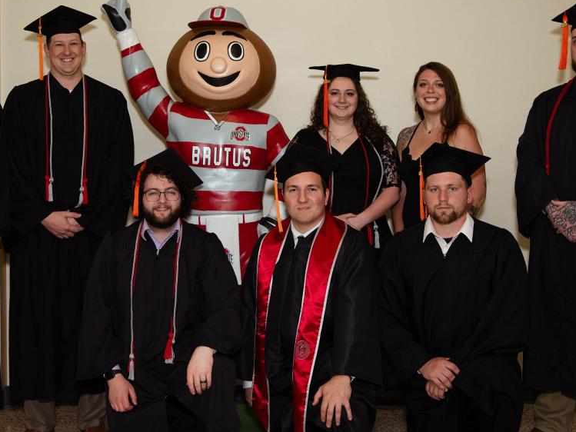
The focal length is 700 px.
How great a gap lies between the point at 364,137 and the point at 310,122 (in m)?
0.77

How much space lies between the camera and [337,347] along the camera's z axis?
3291mm

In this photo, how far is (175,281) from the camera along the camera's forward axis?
339 centimetres

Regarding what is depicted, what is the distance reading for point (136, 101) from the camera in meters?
4.30

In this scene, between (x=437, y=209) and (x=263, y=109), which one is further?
(x=263, y=109)

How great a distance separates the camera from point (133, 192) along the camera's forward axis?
12.0ft

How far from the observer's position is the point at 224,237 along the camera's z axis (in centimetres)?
402

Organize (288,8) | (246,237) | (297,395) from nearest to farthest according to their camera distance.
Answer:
(297,395)
(246,237)
(288,8)

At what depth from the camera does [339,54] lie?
16.0 feet

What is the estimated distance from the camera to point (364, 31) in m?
4.84

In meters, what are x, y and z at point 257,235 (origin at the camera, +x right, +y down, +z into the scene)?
(-0.18, 0.11, 4.13)

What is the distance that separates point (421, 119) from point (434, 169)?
1.24 meters

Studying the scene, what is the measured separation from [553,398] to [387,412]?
3.42 feet

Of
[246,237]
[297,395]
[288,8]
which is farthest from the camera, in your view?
[288,8]

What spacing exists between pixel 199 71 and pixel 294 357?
5.77 feet

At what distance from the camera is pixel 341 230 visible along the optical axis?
138 inches

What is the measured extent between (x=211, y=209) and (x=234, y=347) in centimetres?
100

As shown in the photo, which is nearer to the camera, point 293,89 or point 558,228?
point 558,228

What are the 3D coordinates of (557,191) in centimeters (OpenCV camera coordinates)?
(141, -13, 374)

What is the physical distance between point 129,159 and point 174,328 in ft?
3.78

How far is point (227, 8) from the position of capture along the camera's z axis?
13.6 ft

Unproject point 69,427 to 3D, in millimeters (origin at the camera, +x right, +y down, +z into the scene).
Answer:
(-1321, 1280, 4211)

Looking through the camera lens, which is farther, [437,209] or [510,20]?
[510,20]
